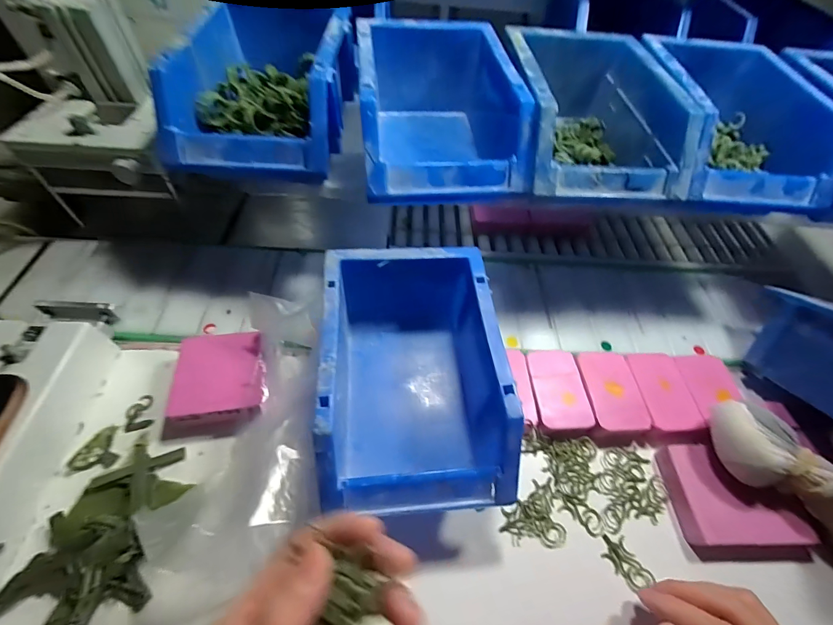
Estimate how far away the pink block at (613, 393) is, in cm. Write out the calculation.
Edge pixels: (599, 352), (628, 434)
Real size ≈ 7.7 cm
Apparent size = √((628 - 599)² + (434 - 352)²) = 87 px
Focal length ≈ 360 px
Depth = focal length × real size / apparent size = 360 × 7.7 / 87 = 31.9 cm
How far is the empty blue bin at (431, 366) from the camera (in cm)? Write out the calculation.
Edge pixels: (418, 248), (418, 510)
Real size ≈ 20.1 cm
Apparent size = 510 - 248 = 262 px
Depth = focal length × real size / apparent size = 360 × 20.1 / 262 = 27.6 cm
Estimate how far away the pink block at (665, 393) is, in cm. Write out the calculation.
Edge pixels: (650, 353), (682, 433)
Real size ≈ 7.6 cm
Apparent size = √((682 - 650)² + (433 - 353)²) = 86 px
Depth = focal length × real size / apparent size = 360 × 7.6 / 86 = 31.8 cm
